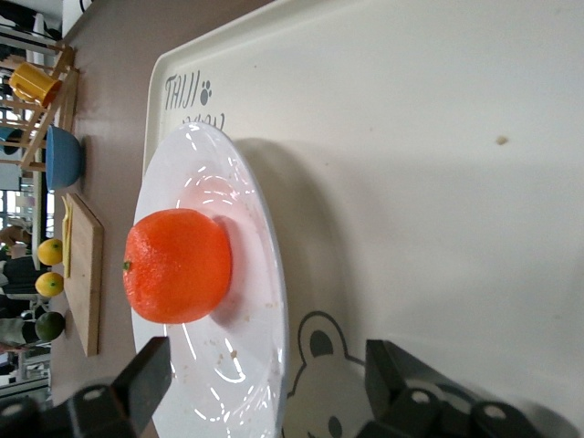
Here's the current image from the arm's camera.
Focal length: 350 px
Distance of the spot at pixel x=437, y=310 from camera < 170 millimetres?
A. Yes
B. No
A

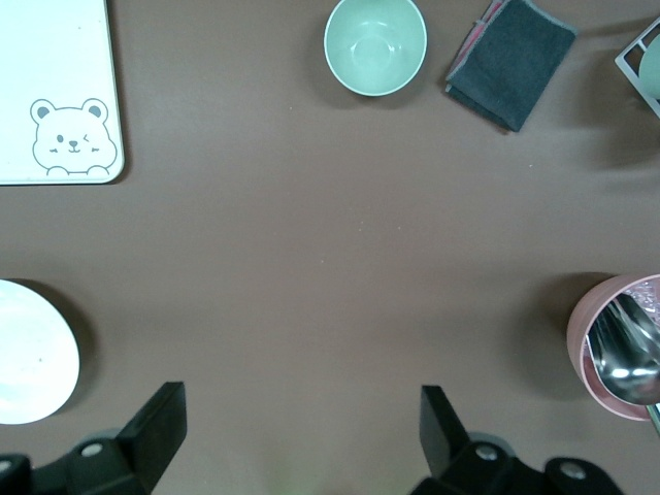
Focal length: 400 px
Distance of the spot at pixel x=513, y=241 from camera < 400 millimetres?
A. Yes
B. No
B

